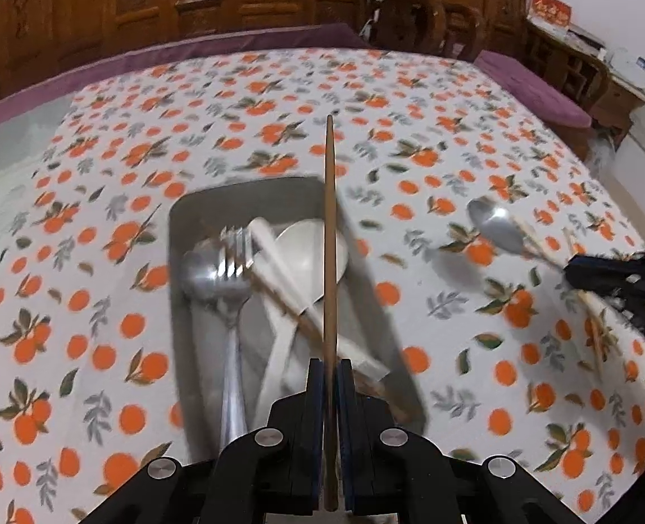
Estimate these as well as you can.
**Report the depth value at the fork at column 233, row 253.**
Roughly 0.252 m

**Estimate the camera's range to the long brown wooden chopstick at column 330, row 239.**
Roughly 0.160 m

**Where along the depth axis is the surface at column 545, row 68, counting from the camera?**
Roughly 1.096 m

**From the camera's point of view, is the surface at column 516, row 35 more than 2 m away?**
Nope

